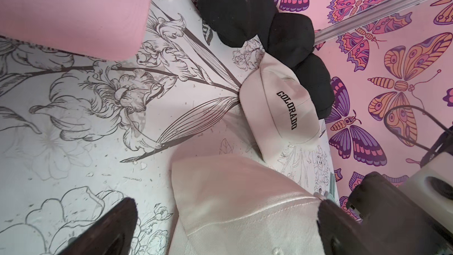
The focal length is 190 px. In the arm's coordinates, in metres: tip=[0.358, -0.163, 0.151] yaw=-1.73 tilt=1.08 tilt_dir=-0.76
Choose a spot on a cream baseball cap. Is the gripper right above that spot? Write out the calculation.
Cream baseball cap: pixel (278, 107)
Spot straight below the gripper: (124, 193)
Offset right in the picture ≈ 0.269 m
Offset up in the picture ≈ 0.140 m
Picture right, in the arm's axes = (cos(yaw), sin(yaw)) = (cos(-1.73), sin(-1.73)) = (-0.159, -0.987)
Picture up, in the arm's axes = (-sin(yaw), cos(yaw)) = (0.987, -0.159)
Move = offset right × picture right + offset up × picture up = 0.269 × (-0.159, -0.987) + 0.140 × (0.987, -0.159) = (0.095, -0.288) m
Target = tip + move = (0.358, -0.163) + (0.095, -0.288) = (0.453, -0.451) m
Length of the move = √(0.095² + (-0.288)²) = 0.303 m
Lined up (within 0.02 m)? 0.303 ≥ 0.02, so no
